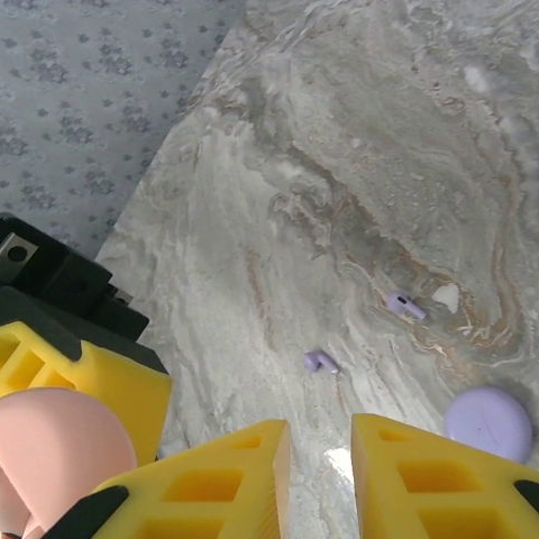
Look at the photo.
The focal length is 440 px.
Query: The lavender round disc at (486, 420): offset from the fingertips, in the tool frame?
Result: Right: 3.8 inches, down: 4.5 inches, forward: 4.6 inches
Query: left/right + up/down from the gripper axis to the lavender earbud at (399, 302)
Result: Right: 2.3 inches, down: 3.4 inches
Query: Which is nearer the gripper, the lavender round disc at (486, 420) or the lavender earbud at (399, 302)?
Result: The lavender round disc
